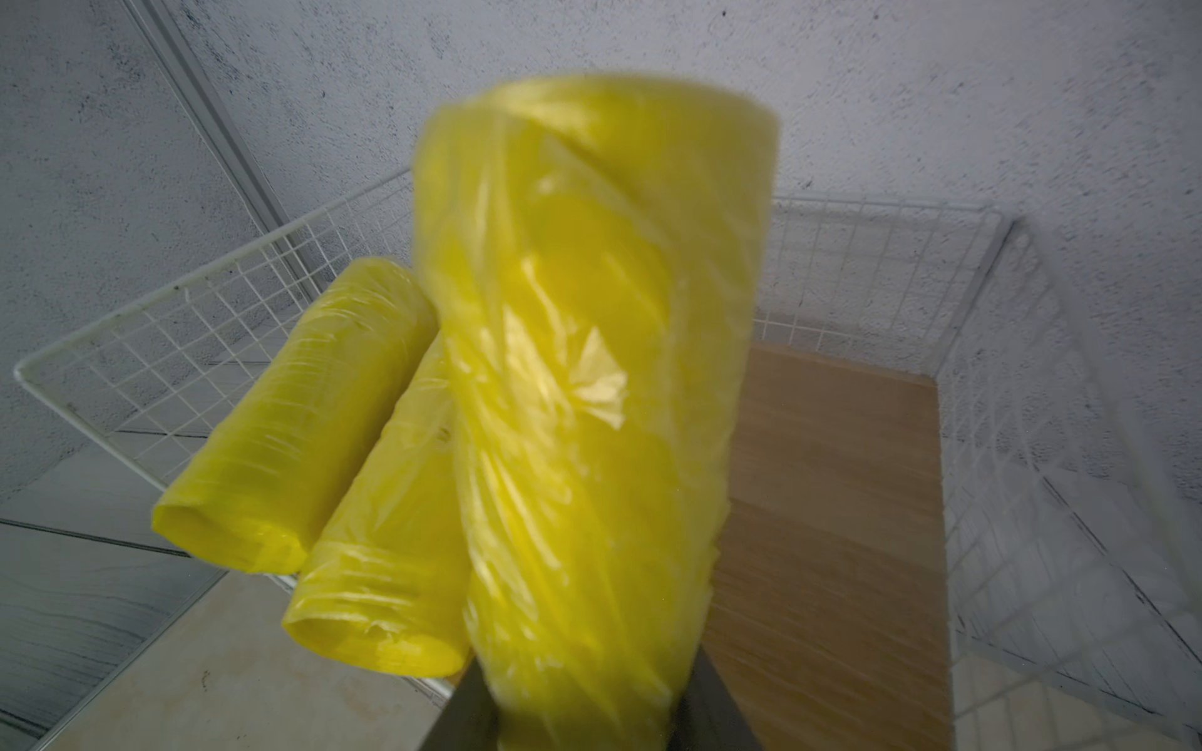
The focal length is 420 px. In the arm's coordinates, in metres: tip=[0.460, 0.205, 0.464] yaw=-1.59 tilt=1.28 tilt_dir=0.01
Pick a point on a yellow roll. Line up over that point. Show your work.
Yellow roll: at (248, 504)
Spot straight below the gripper: (610, 696)
Offset right in the picture: about -0.114 m
Offset up in the picture: about 0.042 m
Picture right, in the arm's axes = (cos(yaw), sin(yaw)) = (cos(-1.59), sin(-1.59)) = (-0.019, -1.000)
Picture up, in the arm's axes = (-sin(yaw), cos(yaw)) = (1.000, -0.019)
Move = offset right * picture right + offset up * picture up = -0.114 * (-0.019, -1.000) + 0.042 * (1.000, -0.019) = (0.044, 0.113) m
Goal = tip + move = (0.460, 0.205) + (0.044, 0.113) = (0.504, 0.318) m
Distance to move = sqrt(0.044^2 + 0.113^2) = 0.121 m
Lined up before moving (within 0.02 m)? 0.121 >= 0.02, so no
